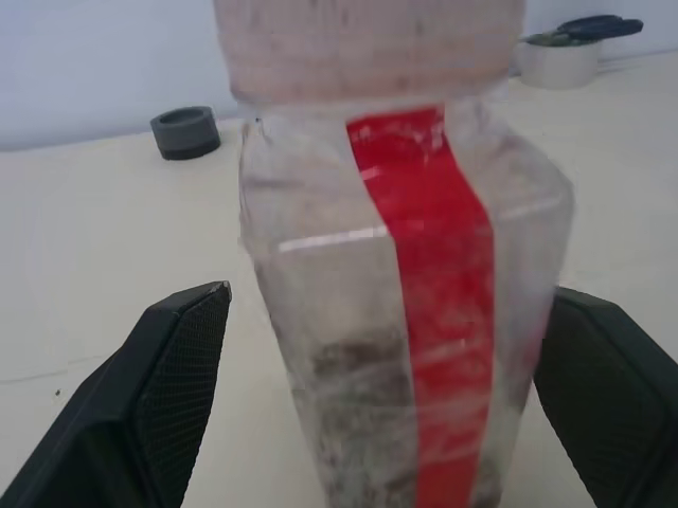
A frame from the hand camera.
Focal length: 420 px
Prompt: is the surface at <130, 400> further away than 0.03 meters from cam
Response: Yes

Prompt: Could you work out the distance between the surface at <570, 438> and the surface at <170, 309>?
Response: About 0.07 meters

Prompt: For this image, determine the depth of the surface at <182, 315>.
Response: About 0.07 meters

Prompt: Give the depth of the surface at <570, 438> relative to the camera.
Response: About 0.07 meters

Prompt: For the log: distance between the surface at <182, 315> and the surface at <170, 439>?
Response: About 0.02 meters

